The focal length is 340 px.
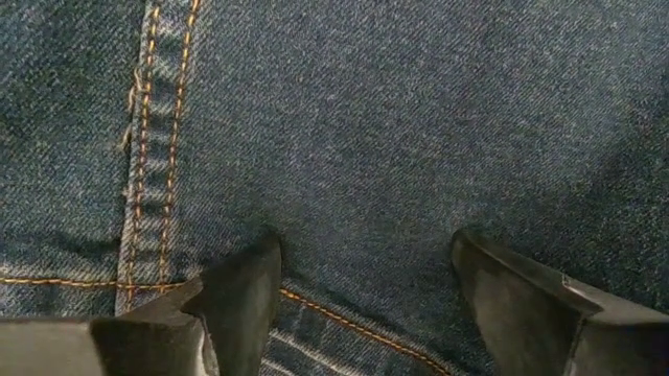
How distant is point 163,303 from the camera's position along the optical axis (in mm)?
63

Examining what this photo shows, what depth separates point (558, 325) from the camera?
2.47 inches

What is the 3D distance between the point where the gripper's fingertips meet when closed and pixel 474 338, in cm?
4.5

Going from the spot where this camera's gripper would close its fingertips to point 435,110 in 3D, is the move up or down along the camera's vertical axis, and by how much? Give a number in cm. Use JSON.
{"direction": "up", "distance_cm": 4.3}

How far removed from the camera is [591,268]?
10.4 cm

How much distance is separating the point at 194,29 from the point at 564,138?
112mm

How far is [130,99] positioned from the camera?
97 millimetres

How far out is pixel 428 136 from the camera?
101 mm

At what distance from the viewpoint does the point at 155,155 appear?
10.0 centimetres

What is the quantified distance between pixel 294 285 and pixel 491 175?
0.228ft

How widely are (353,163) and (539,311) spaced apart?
2.35 inches

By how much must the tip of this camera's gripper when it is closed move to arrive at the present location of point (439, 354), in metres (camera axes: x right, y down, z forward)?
(0.023, 0.035, 0.001)

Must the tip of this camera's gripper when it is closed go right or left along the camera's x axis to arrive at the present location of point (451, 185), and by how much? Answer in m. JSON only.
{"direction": "right", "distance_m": 0.024}

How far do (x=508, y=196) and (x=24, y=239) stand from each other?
5.83 inches

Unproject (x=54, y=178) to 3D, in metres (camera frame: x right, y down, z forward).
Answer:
(-0.085, -0.004, 0.100)

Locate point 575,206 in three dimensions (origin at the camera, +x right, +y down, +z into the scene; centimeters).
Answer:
(7.3, 0.5, 10.2)

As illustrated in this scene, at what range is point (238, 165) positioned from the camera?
102mm

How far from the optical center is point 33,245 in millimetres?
103

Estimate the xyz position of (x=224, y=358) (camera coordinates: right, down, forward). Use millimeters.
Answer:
(-22, 33, 66)

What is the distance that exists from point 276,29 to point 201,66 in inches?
0.95

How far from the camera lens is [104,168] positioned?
0.100 metres

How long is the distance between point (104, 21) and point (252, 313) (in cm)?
9.0
